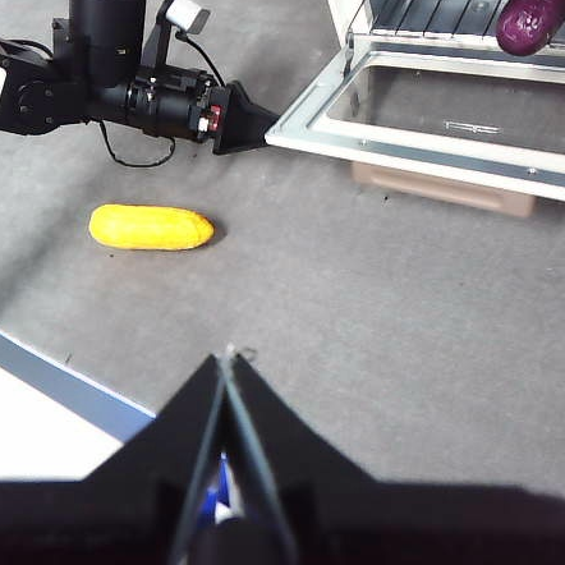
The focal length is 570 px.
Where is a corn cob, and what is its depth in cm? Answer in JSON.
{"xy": [151, 225], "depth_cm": 53.6}
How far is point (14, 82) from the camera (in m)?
0.434
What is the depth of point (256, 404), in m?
0.102
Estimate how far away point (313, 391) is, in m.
0.449
